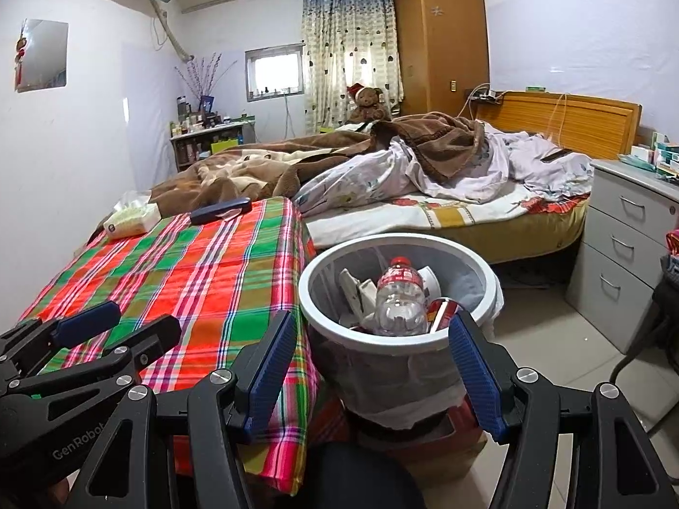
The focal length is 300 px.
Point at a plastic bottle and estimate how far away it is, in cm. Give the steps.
Position in the image: (400, 313)
Edge pixels: (376, 296), (425, 296)
Apparent size = 425 - 376 = 49 px
Real size: about 5.8 cm
Distance = focal length * real size / apparent size = 300 * 5.8 / 49 = 35.5 cm
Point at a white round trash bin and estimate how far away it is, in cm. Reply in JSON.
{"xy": [394, 382], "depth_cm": 28.2}
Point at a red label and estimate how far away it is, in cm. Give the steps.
Position in the image: (400, 273)
Edge pixels: (380, 278), (421, 277)
Apparent size = sqrt((421 - 380)^2 + (278 - 277)^2) = 41 px
Real size: about 5.0 cm
Distance = focal length * real size / apparent size = 300 * 5.0 / 41 = 36.6 cm
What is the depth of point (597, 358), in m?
0.72
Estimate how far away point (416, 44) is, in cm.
204.2
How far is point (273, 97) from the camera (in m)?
2.59
